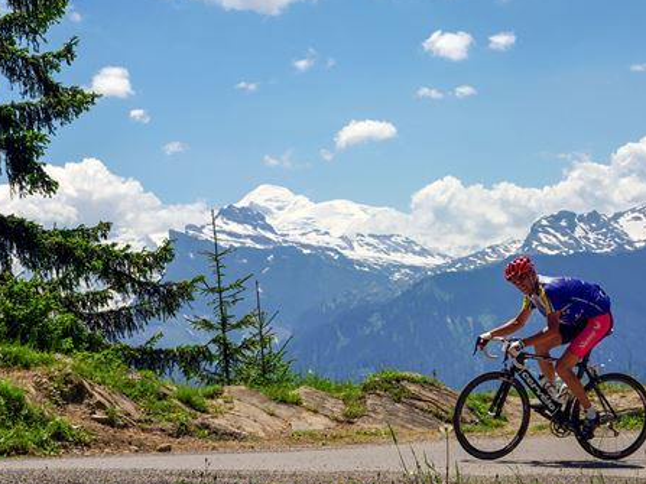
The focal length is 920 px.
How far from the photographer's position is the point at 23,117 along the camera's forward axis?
23263 mm

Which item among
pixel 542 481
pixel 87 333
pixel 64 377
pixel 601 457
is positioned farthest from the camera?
pixel 87 333

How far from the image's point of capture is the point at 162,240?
2409 centimetres

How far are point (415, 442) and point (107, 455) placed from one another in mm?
4330

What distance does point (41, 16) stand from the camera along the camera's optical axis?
2275cm

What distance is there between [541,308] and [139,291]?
1649cm

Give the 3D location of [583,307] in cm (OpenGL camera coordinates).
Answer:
(302, -76, -1056)

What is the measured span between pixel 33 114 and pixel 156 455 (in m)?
13.8

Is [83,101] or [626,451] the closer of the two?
[626,451]

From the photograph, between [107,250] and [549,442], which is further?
[107,250]

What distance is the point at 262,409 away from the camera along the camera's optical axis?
52.2 feet

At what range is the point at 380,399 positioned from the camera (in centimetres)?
1724

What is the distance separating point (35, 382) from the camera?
45.6ft

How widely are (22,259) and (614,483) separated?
17.4 meters

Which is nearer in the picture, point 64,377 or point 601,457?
point 601,457

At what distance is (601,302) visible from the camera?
10649mm

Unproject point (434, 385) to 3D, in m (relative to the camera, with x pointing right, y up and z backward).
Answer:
(2.21, -2.84, -18.25)

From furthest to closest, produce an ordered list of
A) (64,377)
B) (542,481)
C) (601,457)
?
(64,377)
(601,457)
(542,481)

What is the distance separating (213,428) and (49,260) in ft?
32.5

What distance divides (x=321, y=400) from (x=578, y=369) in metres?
6.96

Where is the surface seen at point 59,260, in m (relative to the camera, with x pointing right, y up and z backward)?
(-6.39, -0.45, -22.80)

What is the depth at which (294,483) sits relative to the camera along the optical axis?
824 centimetres

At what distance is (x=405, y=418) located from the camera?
16.7m
